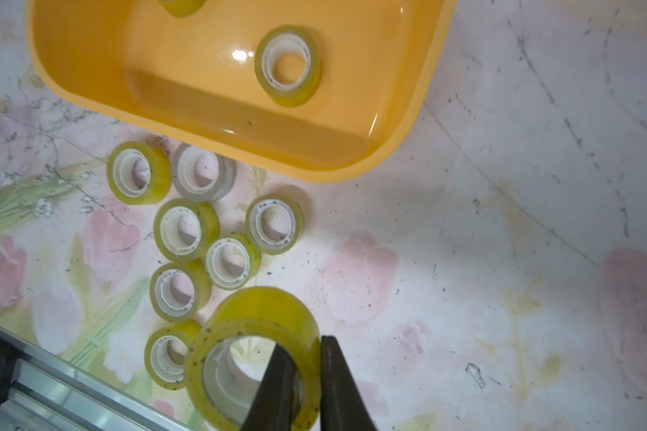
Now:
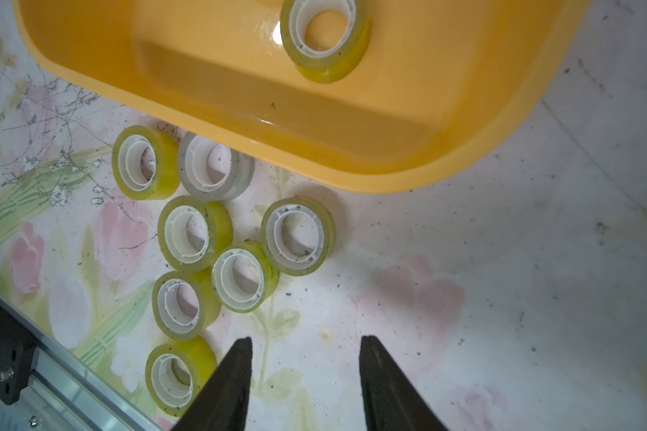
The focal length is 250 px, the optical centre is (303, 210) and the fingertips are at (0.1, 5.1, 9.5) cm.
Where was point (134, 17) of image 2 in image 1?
[126, 50]
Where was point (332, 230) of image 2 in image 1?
[301, 218]
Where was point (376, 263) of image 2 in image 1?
[335, 241]
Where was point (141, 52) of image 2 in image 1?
[132, 80]
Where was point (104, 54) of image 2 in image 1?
[102, 82]
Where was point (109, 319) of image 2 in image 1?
[102, 318]
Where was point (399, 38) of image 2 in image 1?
[342, 76]
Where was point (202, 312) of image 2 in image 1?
[197, 295]
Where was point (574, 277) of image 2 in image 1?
[464, 236]
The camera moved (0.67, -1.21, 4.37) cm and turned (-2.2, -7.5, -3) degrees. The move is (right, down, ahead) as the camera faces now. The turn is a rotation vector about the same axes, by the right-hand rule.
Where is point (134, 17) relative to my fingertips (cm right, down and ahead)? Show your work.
In image 1: (126, 50)
Lens distortion: small
Without the rotation = (126, 50) rotated by (2.2, 7.5, 3) degrees = (176, 41)
Disparity in x = 176 - 134 = 42 px
Pixels from centre = 176 - 303 = -127 px
Depth = (focal length * move right - pixels from centre * move ahead) / disparity = (250 * 0.67 - (-127) * 4.37) / 42 = (167.5 - (-554.99)) / 42 = 722.49 / 42 = 17.2 cm
Right of the camera ≈ -11.6 cm
Down from the camera ≈ -12.5 cm
From the fingertips = (right, down, depth) - fingertips = (-11.6, -12.5, 17.2) - (0.1, 5.1, 9.5) = (-11.7, -17.6, 7.7) cm
Between the fingers? no
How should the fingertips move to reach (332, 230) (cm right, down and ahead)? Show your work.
In image 1: (301, 218)
Lens distortion: small
Without the rotation = (301, 218) rotated by (2.2, 7.5, 3) degrees = (334, 209)
Disparity in y = 209 - 230 = -21 px
Pixels from centre = 209 - 210 = -1 px
Depth = (focal length * move down - pixels from centre * move ahead) / disparity = (250 * (-1.21) - (-1) * 4.37) / (-21) = (-302.5 - (-4.37)) / (-21) = -298.13 / (-21) = 14.2 cm
Right of the camera = (x - centre x) * depth / focal length = (332 - 303) * 14.2 / 250 = 1.6 cm
Down from the camera = (y - centre y) * depth / focal length = (230 - 210) * 14.2 / 250 = 1.1 cm
From the fingertips = (right, down, depth) - fingertips = (1.6, 1.1, 14.2) - (0.1, 5.1, 9.5) = (1.5, -4.0, 4.7) cm
Between the fingers? no
